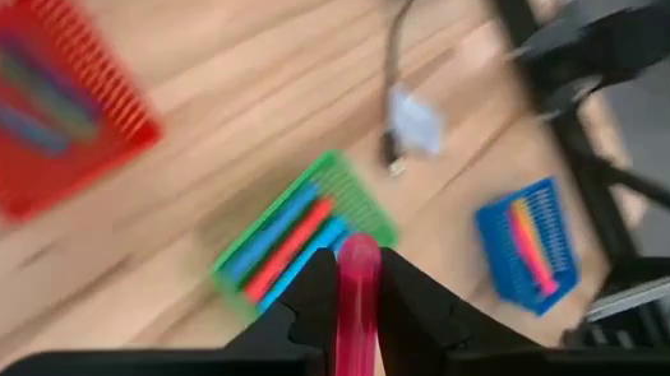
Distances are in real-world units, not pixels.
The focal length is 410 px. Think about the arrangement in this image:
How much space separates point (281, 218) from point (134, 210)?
12.4 centimetres

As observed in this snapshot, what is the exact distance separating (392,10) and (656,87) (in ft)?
10.77

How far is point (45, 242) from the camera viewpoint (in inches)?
11.51

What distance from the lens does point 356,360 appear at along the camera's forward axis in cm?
9.6

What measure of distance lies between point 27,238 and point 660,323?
3.179 feet

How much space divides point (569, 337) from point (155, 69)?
0.67 metres

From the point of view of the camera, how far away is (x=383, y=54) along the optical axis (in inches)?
19.30

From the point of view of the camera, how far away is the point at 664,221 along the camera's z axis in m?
2.73

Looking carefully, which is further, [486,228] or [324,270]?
[486,228]

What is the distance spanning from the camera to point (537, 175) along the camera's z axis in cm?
63.3

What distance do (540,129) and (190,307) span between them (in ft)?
1.87

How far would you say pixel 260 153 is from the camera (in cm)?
39.4

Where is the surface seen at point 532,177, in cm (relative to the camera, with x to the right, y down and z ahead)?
(29.5, -1.5, 62.7)

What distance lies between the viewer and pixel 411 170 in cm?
49.5

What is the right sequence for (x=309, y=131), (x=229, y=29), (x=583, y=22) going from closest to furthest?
(x=229, y=29), (x=309, y=131), (x=583, y=22)

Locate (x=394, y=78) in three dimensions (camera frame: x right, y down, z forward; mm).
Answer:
(71, -130, 496)

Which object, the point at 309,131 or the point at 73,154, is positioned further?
the point at 309,131

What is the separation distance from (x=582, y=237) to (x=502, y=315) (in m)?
0.24

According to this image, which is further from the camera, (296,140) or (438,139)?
(438,139)

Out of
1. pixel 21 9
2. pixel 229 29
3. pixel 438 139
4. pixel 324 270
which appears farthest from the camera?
pixel 438 139

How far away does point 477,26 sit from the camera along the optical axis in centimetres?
59.3

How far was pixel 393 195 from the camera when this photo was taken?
47.7 cm

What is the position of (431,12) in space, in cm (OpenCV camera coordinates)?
(12.5, -22.8, 54.5)
